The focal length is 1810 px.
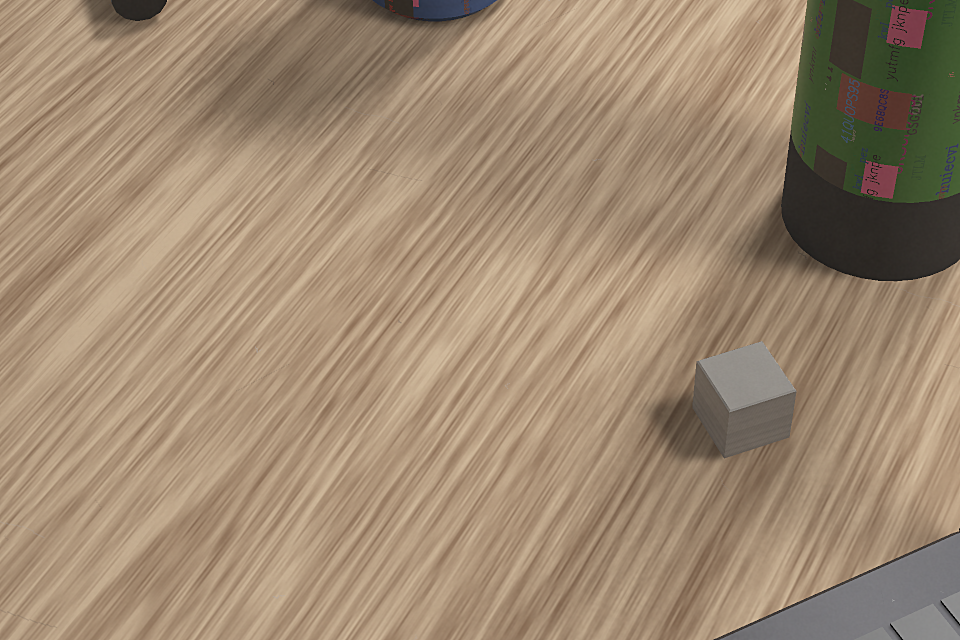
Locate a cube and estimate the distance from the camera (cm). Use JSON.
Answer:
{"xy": [743, 399], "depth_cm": 60.9}

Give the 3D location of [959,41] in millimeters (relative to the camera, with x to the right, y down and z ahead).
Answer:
(160, -93, 602)

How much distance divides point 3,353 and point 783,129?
1.064 feet

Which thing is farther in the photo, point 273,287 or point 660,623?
point 273,287

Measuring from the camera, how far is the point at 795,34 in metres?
0.789

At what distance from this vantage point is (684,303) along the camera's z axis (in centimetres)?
67.6

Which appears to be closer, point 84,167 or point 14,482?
point 14,482

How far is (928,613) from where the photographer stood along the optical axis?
0.562 m

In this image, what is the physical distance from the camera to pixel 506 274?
0.690m

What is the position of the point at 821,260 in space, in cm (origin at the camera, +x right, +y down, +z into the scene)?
(13.0, -2.3, 68.9)

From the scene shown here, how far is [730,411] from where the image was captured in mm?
606

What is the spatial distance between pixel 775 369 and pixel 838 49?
113 mm

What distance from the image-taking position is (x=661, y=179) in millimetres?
725

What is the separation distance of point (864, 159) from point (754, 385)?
96 millimetres

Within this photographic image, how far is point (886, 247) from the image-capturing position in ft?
2.197

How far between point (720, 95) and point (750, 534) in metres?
0.231

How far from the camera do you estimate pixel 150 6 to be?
31.59 inches

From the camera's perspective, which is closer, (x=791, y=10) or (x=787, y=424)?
(x=787, y=424)
